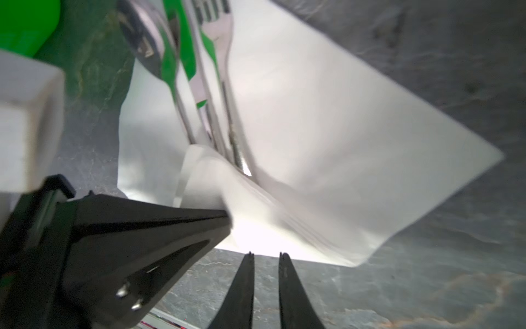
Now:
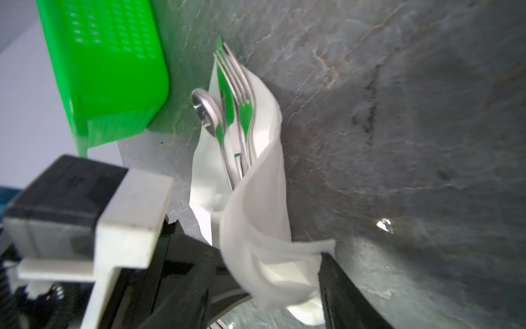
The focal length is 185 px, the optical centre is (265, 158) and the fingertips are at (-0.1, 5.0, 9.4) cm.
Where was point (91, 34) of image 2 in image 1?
out of view
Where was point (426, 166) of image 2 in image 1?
[453, 81]
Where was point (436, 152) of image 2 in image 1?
[466, 63]
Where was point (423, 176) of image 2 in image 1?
[449, 92]
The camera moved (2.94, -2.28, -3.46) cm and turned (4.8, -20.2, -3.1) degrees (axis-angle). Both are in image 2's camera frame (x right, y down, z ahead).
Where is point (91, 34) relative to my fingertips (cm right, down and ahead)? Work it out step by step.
In image 1: out of view, so can't triangulate
Estimated depth ≈ 16.7 cm
Right of the camera ≈ -15.8 cm
Down from the camera ≈ -10.5 cm
From the fingertips = (right, down, depth) - fingertips = (-15.8, -10.5, 16.7) - (-0.1, 5.0, 9.4) = (-15.7, -15.5, 7.3) cm
Between the fingers? no
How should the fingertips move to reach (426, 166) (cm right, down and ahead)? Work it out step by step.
In image 1: (453, 81)
Lens distortion: small
With the camera's turn undone = (453, 81) rotated by (-4.8, 20.2, 3.1) degrees = (664, 72)
Disparity in x = 664 - 426 = 238 px
Pixels from centre = 664 - 265 = 399 px
Depth = (focal length * move right - pixels from centre * move ahead) / disparity = (185 * 2.94 - 399 * (-3.46)) / 238 = (543.9 - (-1380.54)) / 238 = 1924.44 / 238 = 8.1 cm
Right of the camera = (x - centre x) * depth / focal length = (426 - 265) * 8.1 / 185 = 7.0 cm
Down from the camera = (y - centre y) * depth / focal length = (166 - 158) * 8.1 / 185 = 0.4 cm
From the fingertips = (right, down, depth) - fingertips = (7.0, 0.4, 8.1) - (-0.1, 5.0, 9.4) = (7.1, -4.6, -1.3) cm
Between the fingers? no
